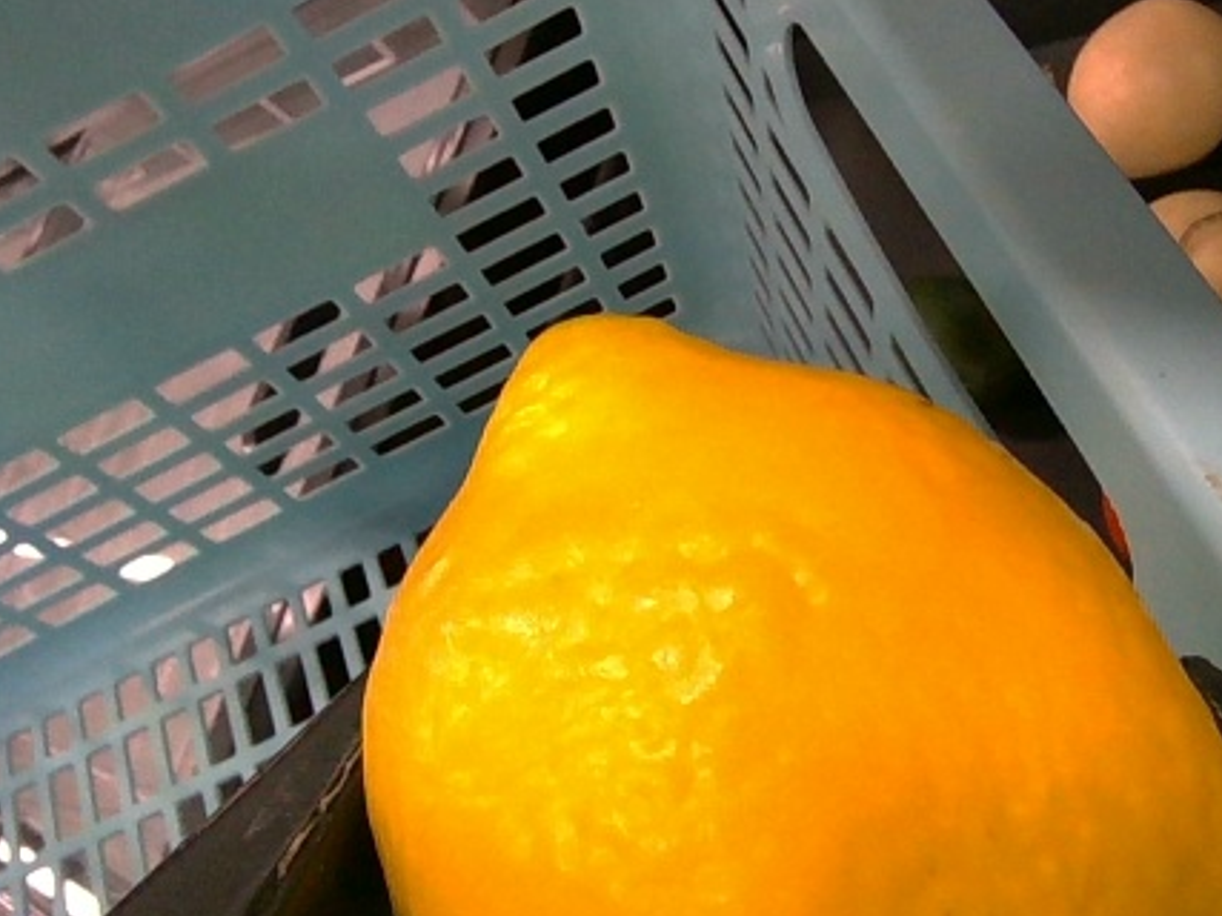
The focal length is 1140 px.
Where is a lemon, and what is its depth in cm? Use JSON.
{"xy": [802, 785], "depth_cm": 6.6}
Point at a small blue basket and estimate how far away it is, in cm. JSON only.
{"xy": [204, 170], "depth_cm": 25.1}
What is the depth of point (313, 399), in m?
0.31
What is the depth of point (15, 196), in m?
0.24
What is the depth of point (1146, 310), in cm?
13.2
